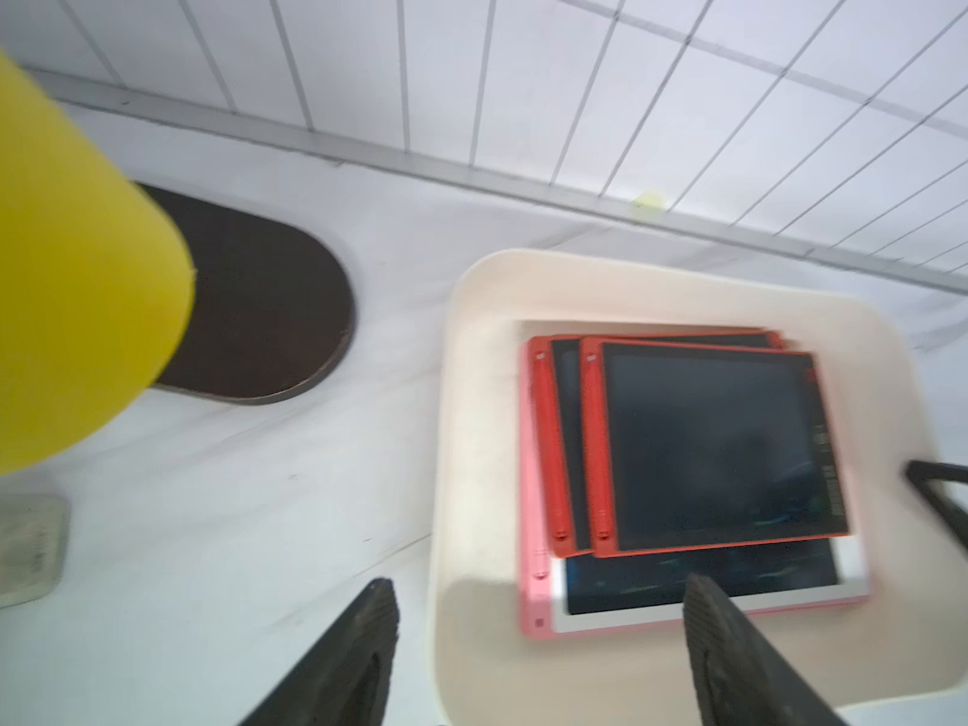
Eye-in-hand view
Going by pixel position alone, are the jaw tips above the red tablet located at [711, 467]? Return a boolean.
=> False
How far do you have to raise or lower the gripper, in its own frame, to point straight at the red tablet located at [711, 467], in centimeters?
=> 11.7 cm down
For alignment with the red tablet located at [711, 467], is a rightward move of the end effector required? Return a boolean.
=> True
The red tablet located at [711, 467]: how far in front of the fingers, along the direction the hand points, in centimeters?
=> 18.1 cm
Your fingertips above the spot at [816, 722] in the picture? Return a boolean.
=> True
